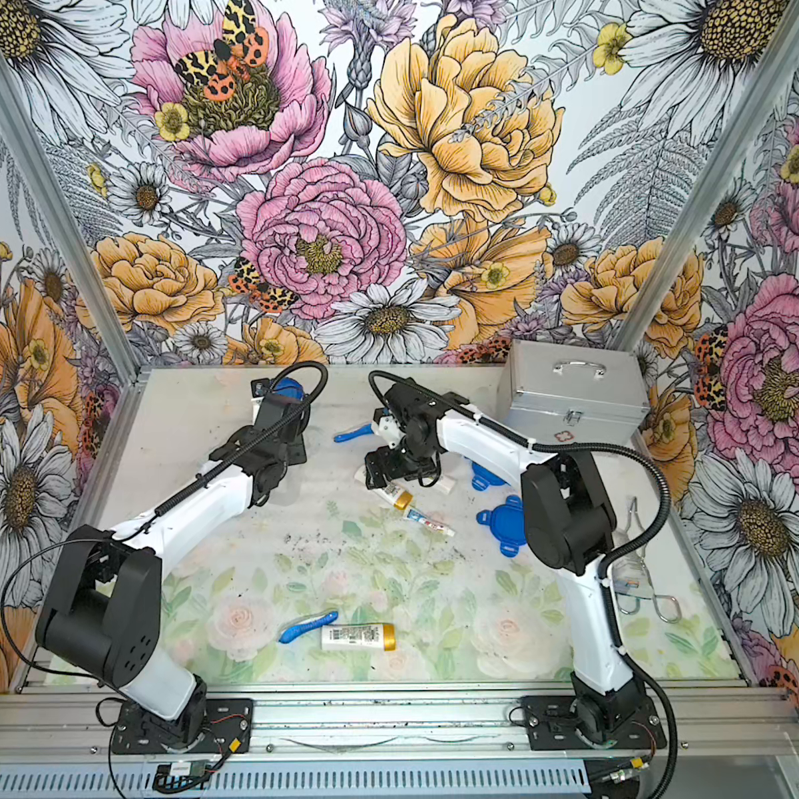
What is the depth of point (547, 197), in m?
0.95
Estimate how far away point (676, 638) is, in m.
0.84
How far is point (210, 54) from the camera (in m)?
0.78
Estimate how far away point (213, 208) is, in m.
0.97
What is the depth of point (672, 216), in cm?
98.0
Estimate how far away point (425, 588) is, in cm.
89.2
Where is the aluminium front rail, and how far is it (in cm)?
(436, 748), 74.6 cm
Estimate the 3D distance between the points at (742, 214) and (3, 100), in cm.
122.5
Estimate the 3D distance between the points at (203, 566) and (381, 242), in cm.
71.1
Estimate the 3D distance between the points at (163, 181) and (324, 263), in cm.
33.4
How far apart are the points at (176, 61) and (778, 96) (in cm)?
94.1
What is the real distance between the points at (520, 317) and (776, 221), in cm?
46.9
